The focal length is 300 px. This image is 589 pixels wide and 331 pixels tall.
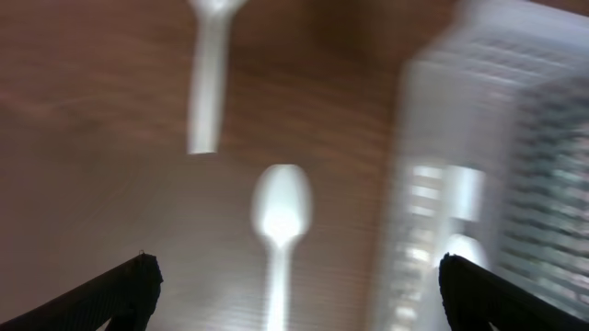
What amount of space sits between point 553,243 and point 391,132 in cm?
14.3

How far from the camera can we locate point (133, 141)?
22.2 centimetres

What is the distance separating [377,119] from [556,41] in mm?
120

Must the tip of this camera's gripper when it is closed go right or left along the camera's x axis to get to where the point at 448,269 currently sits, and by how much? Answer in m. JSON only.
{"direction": "right", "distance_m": 0.047}

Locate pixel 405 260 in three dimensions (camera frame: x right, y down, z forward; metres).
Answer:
(0.094, 0.082, 0.256)

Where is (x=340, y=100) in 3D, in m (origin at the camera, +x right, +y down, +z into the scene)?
(0.036, -0.054, 0.245)

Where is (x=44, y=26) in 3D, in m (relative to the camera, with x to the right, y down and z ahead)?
(-0.180, -0.100, 0.211)

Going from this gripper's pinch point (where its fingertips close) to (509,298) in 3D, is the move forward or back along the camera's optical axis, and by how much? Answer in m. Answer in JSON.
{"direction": "back", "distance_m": 0.031}

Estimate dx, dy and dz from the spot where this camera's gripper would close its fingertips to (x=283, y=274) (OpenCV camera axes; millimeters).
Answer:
(-9, 54, 147)

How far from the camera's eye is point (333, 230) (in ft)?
0.81

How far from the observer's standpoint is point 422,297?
25.9 centimetres

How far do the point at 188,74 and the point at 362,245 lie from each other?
19.6 cm

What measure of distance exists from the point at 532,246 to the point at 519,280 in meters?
0.03

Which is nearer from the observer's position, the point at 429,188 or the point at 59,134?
the point at 59,134

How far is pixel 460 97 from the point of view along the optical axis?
259mm

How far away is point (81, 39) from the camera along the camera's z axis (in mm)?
215

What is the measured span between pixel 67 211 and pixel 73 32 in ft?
0.43

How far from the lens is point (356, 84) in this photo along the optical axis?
0.809 feet

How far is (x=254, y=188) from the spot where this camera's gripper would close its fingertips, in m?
0.15

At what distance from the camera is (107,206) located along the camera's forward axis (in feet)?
0.72

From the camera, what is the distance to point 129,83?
221 mm

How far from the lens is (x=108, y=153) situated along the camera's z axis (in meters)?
0.22

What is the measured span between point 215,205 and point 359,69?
160mm

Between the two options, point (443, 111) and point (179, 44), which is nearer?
point (179, 44)

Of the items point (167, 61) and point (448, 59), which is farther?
point (448, 59)
